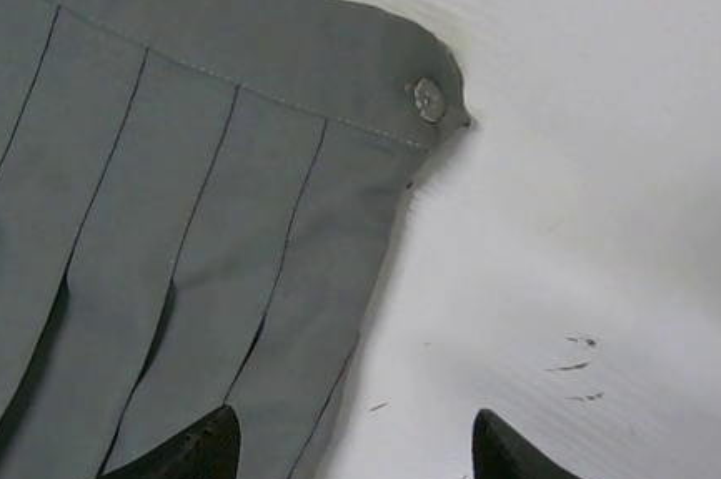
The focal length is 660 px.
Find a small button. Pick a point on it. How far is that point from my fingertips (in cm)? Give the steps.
Where the fingertips would meet: pixel (353, 422), depth ≈ 14.9 cm
Small button: pixel (428, 100), depth ≈ 23.1 cm
Ahead = object depth − fingertip depth = 23.1 − 14.9 = 8.2 cm
Right of the fingertips ≈ 2.3 cm
Down from the fingertips ≈ -10.3 cm
Total distance = √(ahead² + right² + down²) = √(8.2² + 2.3² + (-10.3)²) = 13.4 cm
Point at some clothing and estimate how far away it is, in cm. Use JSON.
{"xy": [125, 163], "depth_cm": 26.1}
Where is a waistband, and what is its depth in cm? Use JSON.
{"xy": [352, 64], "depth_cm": 23.6}
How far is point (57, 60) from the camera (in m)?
0.257
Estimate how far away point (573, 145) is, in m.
0.238
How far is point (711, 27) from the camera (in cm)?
22.2
